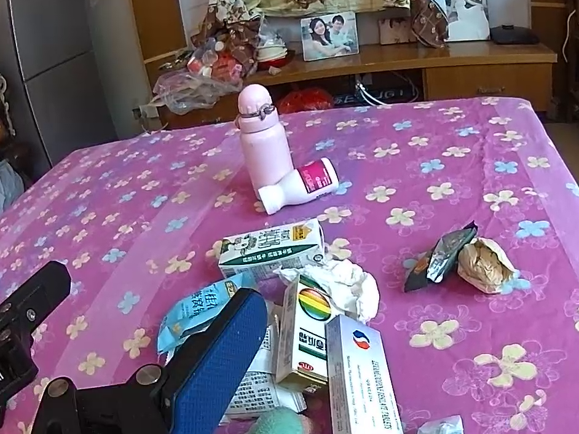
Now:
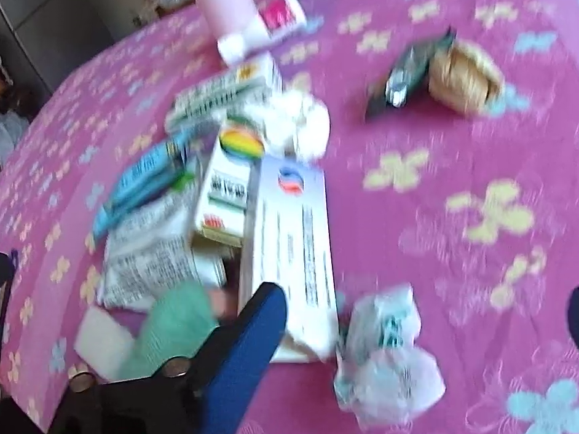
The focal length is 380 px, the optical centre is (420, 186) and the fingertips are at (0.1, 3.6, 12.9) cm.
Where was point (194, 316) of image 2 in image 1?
out of view
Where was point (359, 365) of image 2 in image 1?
out of view
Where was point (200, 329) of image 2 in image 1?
out of view
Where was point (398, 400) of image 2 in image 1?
out of view
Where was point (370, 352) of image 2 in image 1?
out of view
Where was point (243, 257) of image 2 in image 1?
[333, 395]
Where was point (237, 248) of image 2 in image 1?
[321, 386]
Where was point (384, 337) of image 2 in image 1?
out of view
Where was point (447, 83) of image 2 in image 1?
[474, 270]
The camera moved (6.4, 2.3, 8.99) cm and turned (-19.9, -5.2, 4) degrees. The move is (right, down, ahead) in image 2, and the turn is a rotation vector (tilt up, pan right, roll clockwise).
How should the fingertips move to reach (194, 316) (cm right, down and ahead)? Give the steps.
Same point in image 1: out of view, so can't triangulate
Depth ≈ 16.3 cm
Right of the camera ≈ -11.7 cm
Down from the camera ≈ 6.7 cm
Offset = (right, down, depth) − fingertips = (-11.7, 6.7, 16.3) − (0.1, 3.6, 12.9) = (-11.8, 3.1, 3.4) cm
Would closing now pinch that exact spot? no
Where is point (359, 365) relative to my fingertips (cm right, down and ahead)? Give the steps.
Same point in image 1: out of view, so can't triangulate
Depth ≈ 14.6 cm
Right of the camera ≈ -2.6 cm
Down from the camera ≈ 7.5 cm
Offset = (right, down, depth) − fingertips = (-2.6, 7.5, 14.6) − (0.1, 3.6, 12.9) = (-2.7, 3.9, 1.7) cm
Would closing now pinch that exact spot? no
